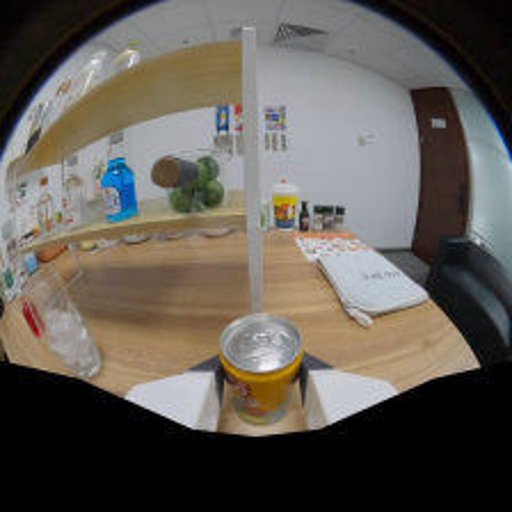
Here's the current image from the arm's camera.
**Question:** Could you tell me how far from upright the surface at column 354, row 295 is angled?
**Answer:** ~89 deg

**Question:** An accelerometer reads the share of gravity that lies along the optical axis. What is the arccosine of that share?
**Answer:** ~65 deg

